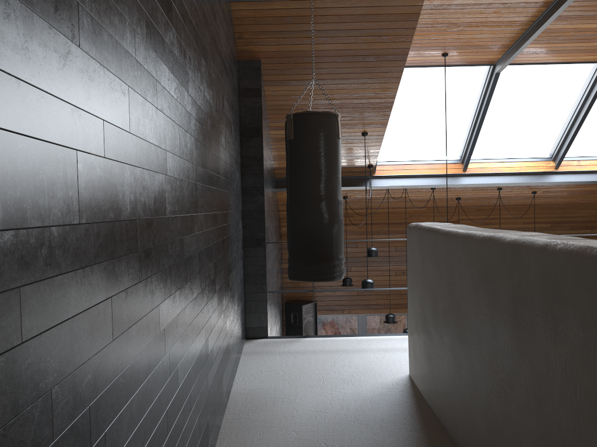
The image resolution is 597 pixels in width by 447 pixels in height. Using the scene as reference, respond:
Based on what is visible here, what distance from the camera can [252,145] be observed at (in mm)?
4866

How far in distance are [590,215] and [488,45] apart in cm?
498

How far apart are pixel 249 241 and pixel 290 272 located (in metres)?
1.07

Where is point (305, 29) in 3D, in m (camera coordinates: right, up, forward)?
(0.06, 1.67, 4.47)

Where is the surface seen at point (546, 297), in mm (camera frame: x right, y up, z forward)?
(772, -235, 1608)

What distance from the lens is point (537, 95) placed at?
6593 millimetres

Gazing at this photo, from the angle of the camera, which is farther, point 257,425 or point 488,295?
point 257,425

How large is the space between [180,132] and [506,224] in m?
8.47

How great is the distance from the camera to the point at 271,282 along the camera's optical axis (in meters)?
5.81

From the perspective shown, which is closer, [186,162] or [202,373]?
[186,162]

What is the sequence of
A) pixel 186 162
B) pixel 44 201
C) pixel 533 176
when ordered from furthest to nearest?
pixel 533 176, pixel 186 162, pixel 44 201

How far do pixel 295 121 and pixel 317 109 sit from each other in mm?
1926

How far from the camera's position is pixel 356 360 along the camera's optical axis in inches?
163

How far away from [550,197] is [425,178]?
2411mm

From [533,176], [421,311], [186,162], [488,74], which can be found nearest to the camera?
[186,162]

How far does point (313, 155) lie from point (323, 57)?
1.50 metres

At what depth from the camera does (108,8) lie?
1.17m

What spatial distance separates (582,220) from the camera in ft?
30.4

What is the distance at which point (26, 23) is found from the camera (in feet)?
2.59

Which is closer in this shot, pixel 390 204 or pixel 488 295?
pixel 488 295

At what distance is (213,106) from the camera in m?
2.94

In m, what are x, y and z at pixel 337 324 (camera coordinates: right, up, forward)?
(0.76, -1.99, 10.07)

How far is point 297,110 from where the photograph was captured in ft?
18.7
